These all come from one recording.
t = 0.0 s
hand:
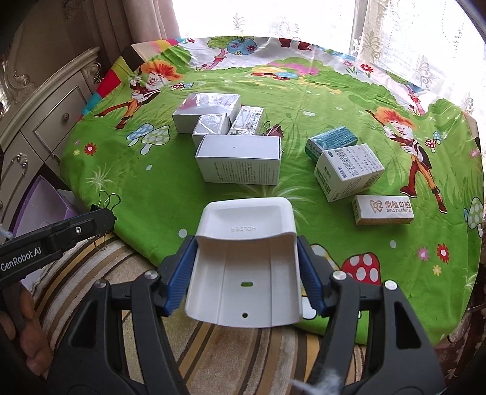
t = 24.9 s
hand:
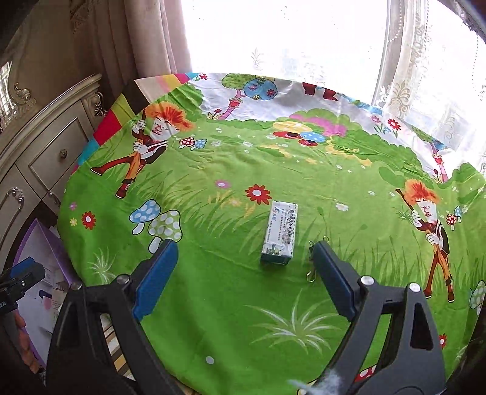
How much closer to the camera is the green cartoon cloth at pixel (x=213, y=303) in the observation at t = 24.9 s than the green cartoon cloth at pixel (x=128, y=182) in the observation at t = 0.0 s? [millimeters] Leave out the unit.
47
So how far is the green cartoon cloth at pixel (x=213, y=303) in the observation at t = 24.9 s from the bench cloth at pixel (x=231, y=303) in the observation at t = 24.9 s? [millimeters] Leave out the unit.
20
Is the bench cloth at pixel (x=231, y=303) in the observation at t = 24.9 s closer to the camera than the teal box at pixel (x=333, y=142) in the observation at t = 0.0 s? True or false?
true
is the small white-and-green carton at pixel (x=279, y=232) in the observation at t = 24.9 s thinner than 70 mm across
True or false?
true
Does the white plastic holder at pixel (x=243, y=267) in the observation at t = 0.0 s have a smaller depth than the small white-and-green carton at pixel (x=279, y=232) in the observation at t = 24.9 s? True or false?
true
